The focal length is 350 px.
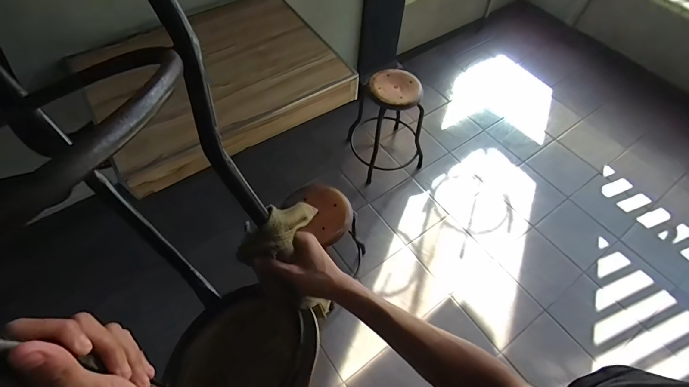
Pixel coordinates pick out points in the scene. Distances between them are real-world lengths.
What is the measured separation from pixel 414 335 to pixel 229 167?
311mm

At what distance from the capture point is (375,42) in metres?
1.797

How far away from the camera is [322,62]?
1.202 m

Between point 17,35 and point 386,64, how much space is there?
1554 millimetres

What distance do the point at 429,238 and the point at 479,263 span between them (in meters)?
0.246

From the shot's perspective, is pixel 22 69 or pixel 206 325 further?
pixel 22 69

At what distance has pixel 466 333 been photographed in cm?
143.8

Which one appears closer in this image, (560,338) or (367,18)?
(560,338)

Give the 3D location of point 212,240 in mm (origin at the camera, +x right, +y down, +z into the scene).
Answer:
(-429, 153, 1118)

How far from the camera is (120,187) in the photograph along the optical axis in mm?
960

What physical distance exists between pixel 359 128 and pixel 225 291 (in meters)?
1.087

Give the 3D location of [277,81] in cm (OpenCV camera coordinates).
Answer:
(-23.4, -39.5, 121.2)

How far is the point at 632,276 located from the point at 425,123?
3.961 feet

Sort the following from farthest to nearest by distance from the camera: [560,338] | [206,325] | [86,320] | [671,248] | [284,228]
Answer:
[671,248], [560,338], [206,325], [284,228], [86,320]

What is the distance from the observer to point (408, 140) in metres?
1.876

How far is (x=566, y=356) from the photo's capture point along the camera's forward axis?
1379 mm

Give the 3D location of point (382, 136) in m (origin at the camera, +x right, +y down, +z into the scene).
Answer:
(0.214, -0.323, 1.942)

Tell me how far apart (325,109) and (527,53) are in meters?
2.010

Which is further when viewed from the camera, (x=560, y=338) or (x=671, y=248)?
(x=671, y=248)

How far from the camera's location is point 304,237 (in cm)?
48.9

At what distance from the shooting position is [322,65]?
1.234 meters

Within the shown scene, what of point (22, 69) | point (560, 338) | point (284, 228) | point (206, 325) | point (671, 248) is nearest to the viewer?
point (284, 228)

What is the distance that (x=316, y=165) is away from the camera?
67.95 inches
